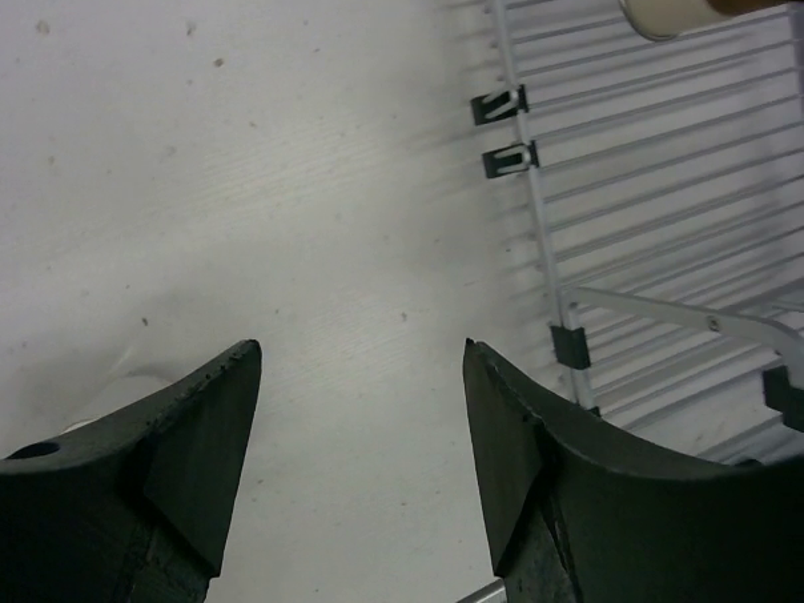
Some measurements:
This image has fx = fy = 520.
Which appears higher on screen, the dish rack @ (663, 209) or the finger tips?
The dish rack @ (663, 209).
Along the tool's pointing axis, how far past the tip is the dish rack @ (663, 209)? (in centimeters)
29.4 cm.
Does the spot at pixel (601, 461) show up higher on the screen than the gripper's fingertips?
No.
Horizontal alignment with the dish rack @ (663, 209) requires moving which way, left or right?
Right.
